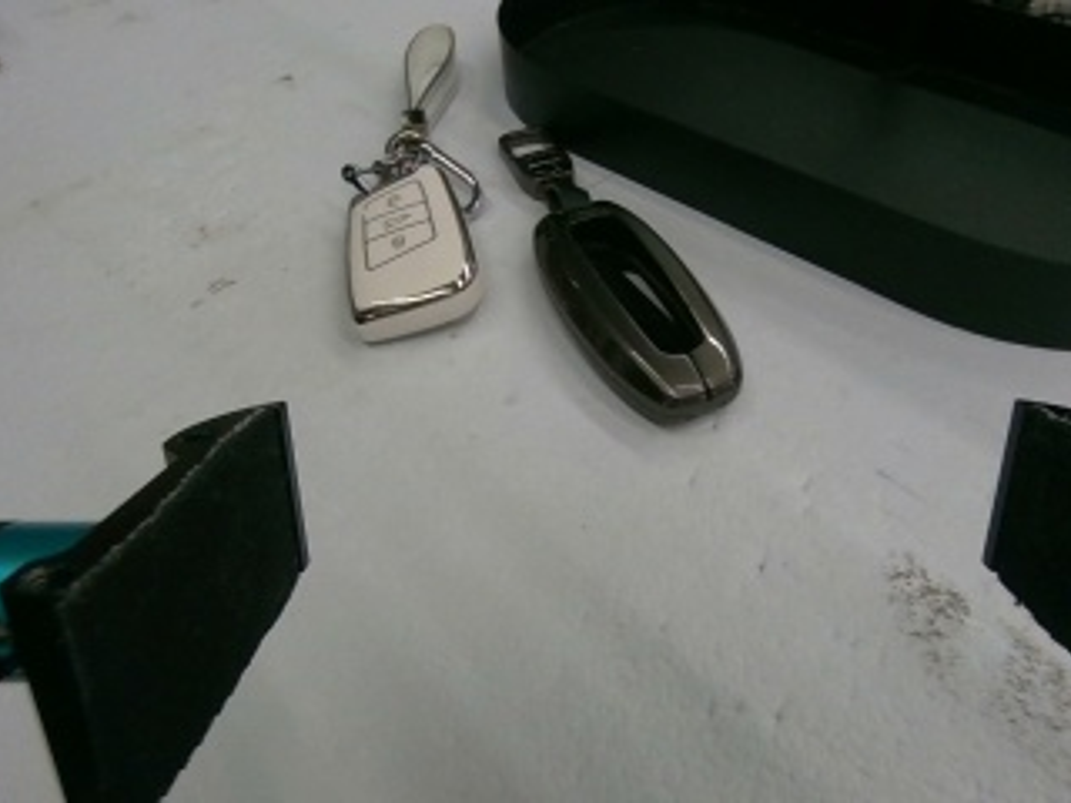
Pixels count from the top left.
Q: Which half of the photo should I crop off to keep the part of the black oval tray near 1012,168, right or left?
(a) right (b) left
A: b
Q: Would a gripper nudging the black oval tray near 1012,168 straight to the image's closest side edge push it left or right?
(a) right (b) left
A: a
